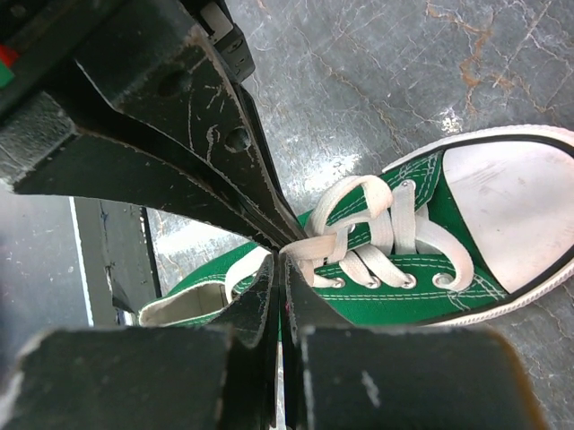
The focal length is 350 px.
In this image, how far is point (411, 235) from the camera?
0.539 feet

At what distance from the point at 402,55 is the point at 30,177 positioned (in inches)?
8.36

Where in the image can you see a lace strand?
(359, 237)

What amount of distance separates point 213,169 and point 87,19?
5.1 centimetres

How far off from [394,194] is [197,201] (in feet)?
0.320

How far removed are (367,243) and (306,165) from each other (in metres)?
0.096

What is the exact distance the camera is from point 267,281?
113mm

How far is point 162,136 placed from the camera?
0.095 m

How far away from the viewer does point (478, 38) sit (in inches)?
7.59

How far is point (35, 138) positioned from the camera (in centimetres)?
6.6

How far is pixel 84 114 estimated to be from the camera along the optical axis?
0.070 meters

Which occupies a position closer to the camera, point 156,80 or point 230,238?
point 156,80

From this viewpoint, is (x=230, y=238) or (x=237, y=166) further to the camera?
(x=230, y=238)

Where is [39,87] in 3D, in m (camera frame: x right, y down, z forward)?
(-0.045, -0.024, 0.063)

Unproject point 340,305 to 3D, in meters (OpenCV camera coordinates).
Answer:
(0.031, 0.050, 0.196)

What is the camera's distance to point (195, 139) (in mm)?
92

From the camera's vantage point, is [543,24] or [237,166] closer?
[237,166]

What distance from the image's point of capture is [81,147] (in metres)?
0.070
